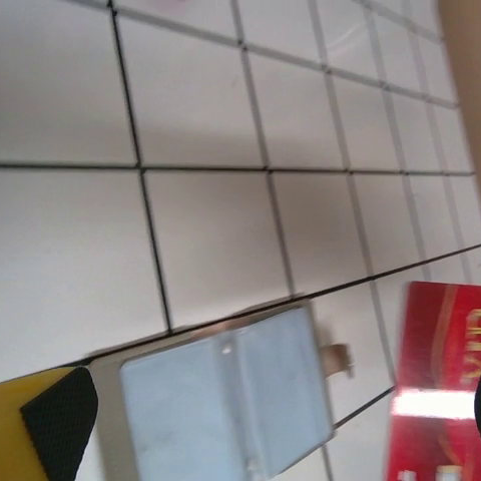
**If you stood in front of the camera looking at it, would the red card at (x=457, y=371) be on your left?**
yes

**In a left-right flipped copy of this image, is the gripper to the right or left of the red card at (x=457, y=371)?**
right

